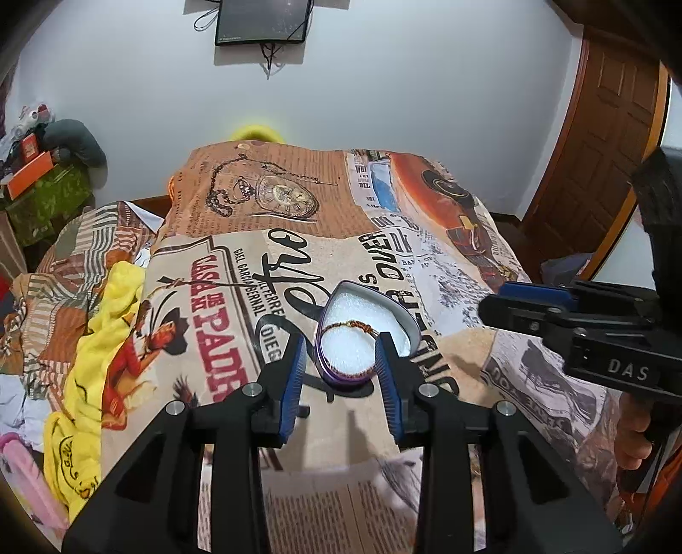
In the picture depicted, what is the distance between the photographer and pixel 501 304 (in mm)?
126

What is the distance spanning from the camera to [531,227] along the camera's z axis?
1.749 m

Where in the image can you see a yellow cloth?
[106, 340]

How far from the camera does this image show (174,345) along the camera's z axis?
0.215 m

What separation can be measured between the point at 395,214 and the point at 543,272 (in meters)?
1.515

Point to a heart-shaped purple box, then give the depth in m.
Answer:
(366, 307), 0.270 m

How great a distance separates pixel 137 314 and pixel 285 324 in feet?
0.640

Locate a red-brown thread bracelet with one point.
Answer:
[354,324]

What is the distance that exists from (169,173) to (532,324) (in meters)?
1.550

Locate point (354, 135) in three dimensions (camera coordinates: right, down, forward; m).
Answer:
(0.066, -0.737, 1.253)

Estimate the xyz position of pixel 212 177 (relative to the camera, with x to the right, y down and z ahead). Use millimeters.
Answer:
(-248, -186, 435)

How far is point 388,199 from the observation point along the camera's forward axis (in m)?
0.624

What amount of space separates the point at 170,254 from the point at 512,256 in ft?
2.278

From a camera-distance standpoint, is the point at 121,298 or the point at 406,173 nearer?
the point at 121,298

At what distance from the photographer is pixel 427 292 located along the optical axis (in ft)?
1.091

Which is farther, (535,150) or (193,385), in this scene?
(535,150)

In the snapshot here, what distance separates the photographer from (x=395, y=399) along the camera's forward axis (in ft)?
0.260

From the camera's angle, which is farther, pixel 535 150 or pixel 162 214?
pixel 535 150

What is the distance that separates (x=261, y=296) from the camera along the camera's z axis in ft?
0.916

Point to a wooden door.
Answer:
(597, 171)

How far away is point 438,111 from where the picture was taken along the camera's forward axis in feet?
3.973
